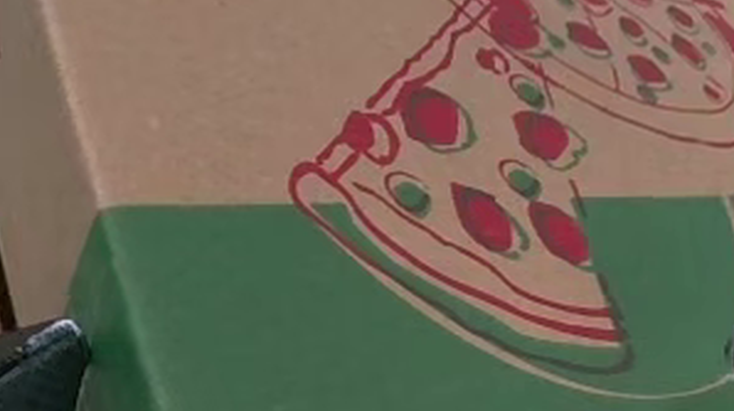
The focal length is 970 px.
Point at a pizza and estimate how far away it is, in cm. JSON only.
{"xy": [444, 180], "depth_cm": 13.0}
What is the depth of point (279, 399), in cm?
9.7
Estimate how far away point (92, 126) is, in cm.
10.5
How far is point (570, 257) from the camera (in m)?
0.131
